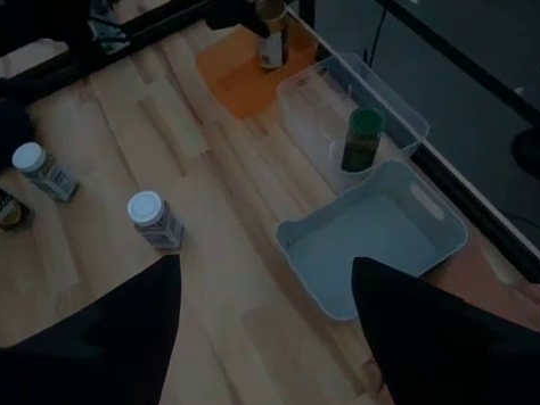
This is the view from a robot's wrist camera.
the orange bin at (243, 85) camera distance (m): 0.675
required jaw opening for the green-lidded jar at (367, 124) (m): 0.041
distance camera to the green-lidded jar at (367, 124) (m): 0.473
